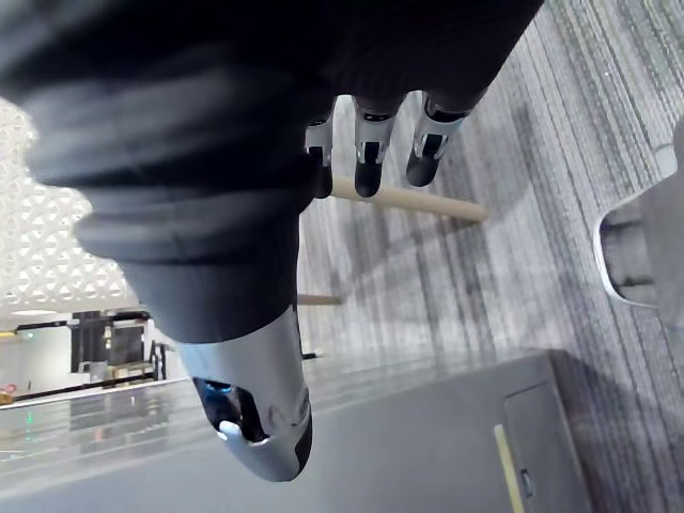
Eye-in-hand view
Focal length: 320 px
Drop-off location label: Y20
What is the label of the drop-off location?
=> The drop-off location is labelled Y20.
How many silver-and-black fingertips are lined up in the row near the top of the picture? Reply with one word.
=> Three
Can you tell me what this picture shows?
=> A black and silver robotic hand reaches in over a striped grey carpet, with pale wooden legs and a grey cabinet-like surface nearby.
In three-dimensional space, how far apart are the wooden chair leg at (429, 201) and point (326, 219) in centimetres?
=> 44.5 cm
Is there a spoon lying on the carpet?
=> No, there's no spoon in view.
